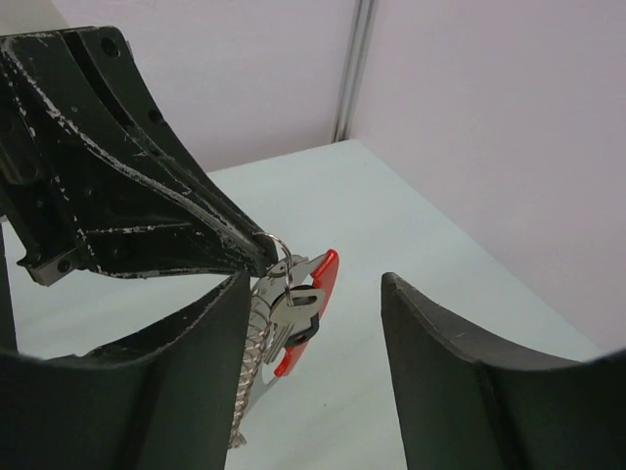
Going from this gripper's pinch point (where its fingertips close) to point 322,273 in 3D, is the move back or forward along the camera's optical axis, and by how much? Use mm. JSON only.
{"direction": "forward", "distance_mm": 48}

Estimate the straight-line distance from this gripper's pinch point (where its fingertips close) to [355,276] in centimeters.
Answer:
46.5

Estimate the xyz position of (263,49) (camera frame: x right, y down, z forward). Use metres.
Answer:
(-0.098, -0.343, 0.694)

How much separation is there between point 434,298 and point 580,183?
25.7 cm

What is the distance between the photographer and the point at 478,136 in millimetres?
628

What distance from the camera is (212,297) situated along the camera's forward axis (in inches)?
4.46

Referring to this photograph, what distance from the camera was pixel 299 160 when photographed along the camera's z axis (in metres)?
0.812

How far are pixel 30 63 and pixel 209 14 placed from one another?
1.866 feet

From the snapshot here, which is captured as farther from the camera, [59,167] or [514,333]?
[514,333]

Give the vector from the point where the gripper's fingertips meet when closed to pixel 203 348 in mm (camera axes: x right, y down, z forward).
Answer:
(-24, 7, -66)

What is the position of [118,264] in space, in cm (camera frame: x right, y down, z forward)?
(-9.2, 1.3, 17.5)

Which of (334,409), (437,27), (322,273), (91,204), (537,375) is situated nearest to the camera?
(537,375)

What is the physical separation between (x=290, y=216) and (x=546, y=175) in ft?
1.340

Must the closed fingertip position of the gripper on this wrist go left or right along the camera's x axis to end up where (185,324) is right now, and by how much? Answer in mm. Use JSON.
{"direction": "left", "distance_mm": 31}

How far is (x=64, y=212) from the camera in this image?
162 millimetres

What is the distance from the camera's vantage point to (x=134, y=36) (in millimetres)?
573

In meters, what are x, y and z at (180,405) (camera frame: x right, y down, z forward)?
(-0.025, 0.031, 0.070)

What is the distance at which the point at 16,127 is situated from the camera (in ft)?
0.466

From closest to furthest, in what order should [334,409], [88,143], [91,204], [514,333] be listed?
[88,143] → [91,204] → [334,409] → [514,333]

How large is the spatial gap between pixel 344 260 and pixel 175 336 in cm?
54.8

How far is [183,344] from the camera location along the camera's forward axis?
0.261 ft

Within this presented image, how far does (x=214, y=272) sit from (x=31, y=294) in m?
0.482

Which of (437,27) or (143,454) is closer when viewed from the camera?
(143,454)

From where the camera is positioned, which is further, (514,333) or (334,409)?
(514,333)

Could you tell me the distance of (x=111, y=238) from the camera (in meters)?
0.171

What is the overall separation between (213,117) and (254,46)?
15.0 centimetres

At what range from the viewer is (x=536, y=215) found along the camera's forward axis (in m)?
0.586
